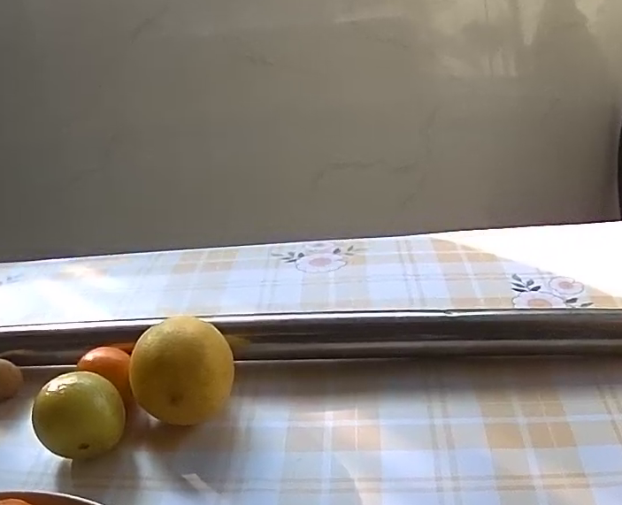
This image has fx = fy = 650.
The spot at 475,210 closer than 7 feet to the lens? yes
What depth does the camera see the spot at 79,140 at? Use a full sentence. The camera sees the spot at 79,140 at a depth of 4.9 feet.
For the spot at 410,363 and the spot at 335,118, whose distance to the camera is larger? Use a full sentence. In this photo, of the spot at 410,363 and the spot at 335,118, the more distant one is the spot at 335,118.
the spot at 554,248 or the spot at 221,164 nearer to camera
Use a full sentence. Looking at the spot at 554,248 and the spot at 221,164, what sits nearer the lens is the spot at 554,248.
